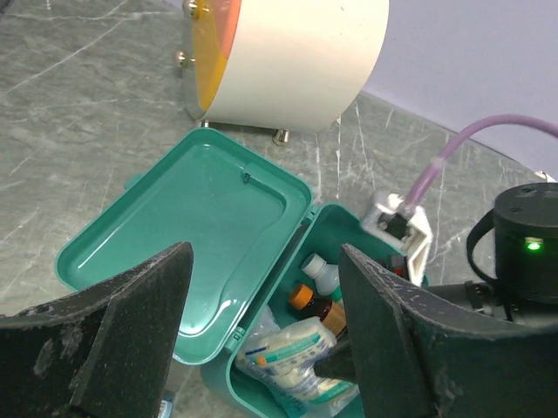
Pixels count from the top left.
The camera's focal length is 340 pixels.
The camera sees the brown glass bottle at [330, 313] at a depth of 40.2 cm.
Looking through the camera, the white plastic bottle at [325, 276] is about 42.8 cm away.
